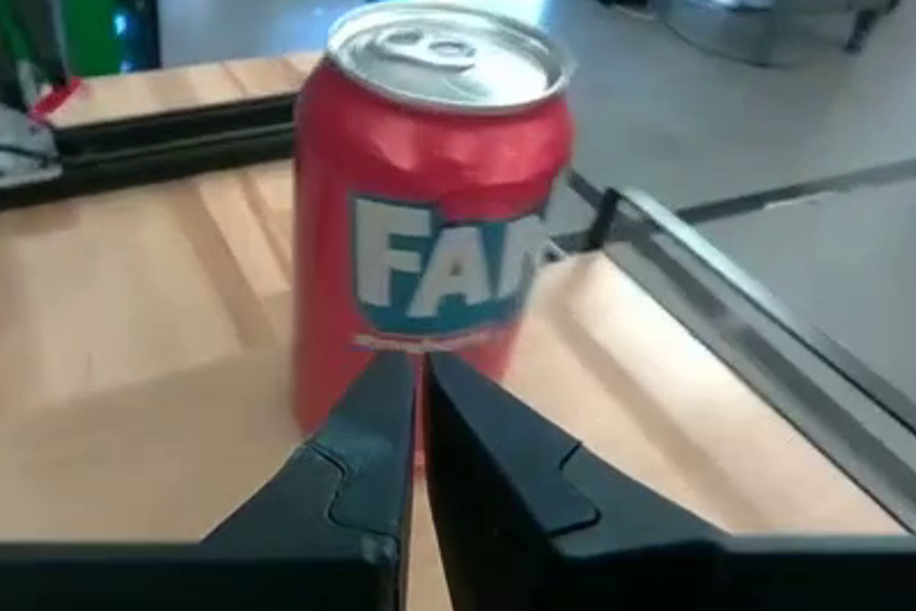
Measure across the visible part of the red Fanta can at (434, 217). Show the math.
Real size ≈ 5.6 cm
Endpoints: (295, 217), (542, 217)
Size in pixels = 542 - 295 = 247 px
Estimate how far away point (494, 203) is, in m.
0.15
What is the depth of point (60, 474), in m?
0.21
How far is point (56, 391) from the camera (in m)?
0.42
